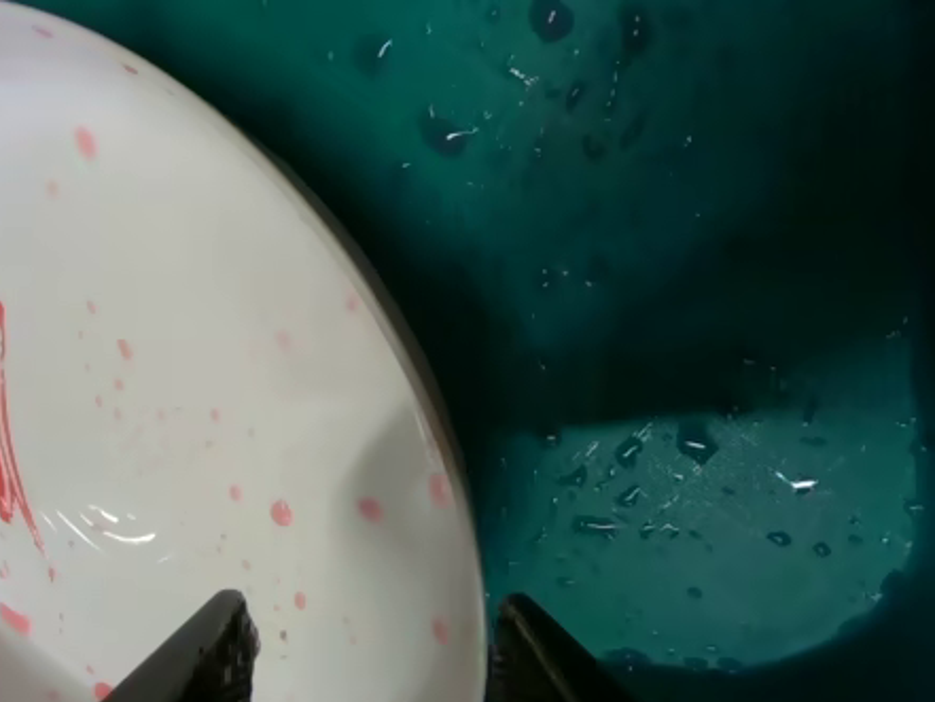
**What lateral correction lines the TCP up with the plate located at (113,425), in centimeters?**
5.2 cm left.

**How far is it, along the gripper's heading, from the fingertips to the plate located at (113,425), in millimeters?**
51 mm.

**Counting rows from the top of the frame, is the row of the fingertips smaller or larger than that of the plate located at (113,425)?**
Larger.

